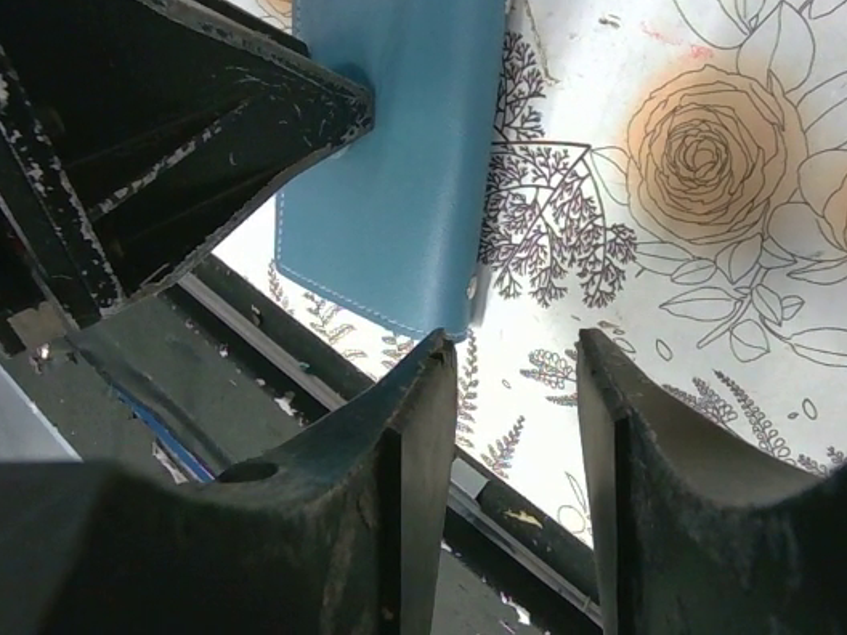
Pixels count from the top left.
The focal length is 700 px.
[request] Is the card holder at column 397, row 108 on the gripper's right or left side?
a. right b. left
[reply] b. left
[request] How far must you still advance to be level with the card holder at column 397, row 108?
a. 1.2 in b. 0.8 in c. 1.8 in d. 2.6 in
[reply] d. 2.6 in
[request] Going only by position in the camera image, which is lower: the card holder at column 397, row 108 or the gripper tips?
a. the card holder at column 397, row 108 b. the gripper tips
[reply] b. the gripper tips
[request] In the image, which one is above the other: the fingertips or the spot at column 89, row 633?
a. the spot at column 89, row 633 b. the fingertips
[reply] b. the fingertips
